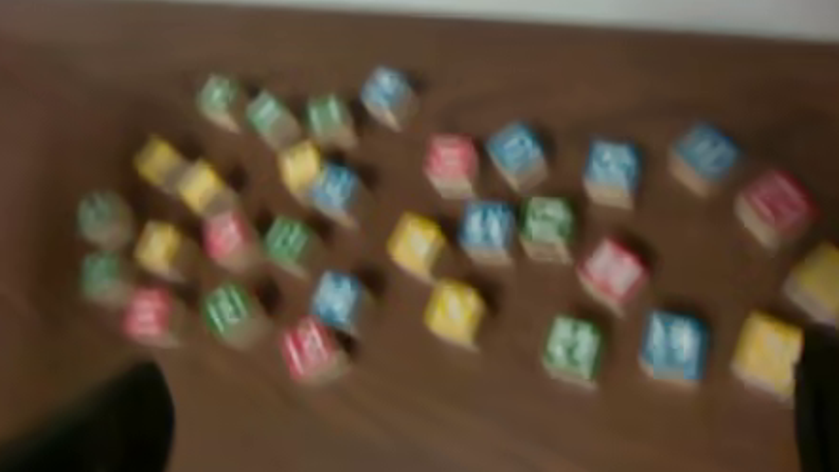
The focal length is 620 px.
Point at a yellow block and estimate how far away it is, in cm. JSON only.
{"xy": [764, 361], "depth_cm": 34.0}
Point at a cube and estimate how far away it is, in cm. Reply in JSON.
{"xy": [832, 287], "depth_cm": 34.8}
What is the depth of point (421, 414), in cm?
40.3
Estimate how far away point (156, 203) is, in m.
0.546
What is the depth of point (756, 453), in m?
0.346
